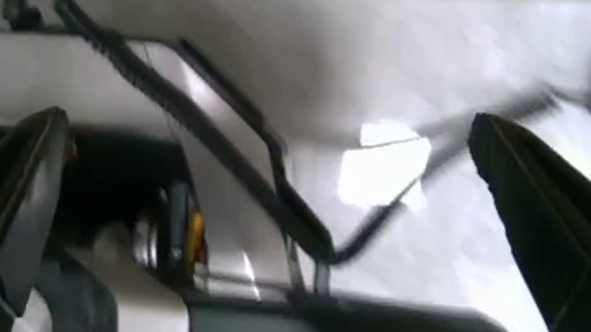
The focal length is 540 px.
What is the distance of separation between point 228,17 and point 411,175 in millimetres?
334

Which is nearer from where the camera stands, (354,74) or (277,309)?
(277,309)

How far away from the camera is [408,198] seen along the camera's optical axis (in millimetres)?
785

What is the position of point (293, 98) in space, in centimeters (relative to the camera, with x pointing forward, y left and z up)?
(73.5, 0.4, 9.2)

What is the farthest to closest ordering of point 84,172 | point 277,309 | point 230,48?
1. point 230,48
2. point 84,172
3. point 277,309

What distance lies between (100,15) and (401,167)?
46.7 cm

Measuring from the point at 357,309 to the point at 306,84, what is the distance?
0.41 metres

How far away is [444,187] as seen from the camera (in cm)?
77.7

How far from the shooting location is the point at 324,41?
0.71 m

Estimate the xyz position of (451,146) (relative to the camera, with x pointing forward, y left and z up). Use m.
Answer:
(0.754, -0.207, 0.028)

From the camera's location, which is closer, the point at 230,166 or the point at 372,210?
the point at 230,166

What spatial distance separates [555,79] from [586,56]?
43 mm

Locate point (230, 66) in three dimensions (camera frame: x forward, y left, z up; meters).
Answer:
(0.720, 0.090, 0.136)

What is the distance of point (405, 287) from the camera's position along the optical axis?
33.25 inches

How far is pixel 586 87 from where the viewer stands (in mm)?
705

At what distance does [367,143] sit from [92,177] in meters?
0.39

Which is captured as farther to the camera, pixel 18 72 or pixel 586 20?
pixel 586 20

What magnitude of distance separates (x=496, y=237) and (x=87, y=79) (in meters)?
0.61

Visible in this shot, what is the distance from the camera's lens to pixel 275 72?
723mm

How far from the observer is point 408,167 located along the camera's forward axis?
2.517 ft

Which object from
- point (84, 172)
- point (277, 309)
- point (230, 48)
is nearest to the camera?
point (277, 309)

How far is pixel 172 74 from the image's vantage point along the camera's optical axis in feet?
1.63

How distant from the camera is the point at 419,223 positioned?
0.80 m
